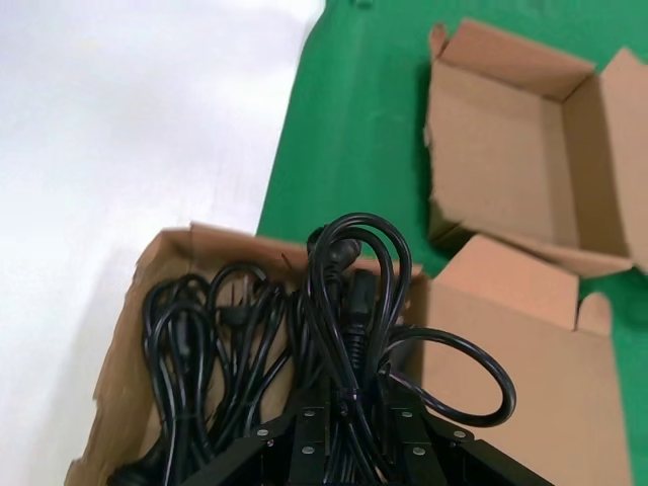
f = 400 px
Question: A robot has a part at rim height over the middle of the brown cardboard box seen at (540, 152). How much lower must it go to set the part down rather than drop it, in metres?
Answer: 0.052

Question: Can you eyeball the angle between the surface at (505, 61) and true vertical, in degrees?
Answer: 8

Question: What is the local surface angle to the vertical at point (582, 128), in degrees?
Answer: 6

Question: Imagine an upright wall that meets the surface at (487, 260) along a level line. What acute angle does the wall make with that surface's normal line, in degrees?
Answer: 28

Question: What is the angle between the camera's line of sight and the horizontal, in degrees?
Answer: 66

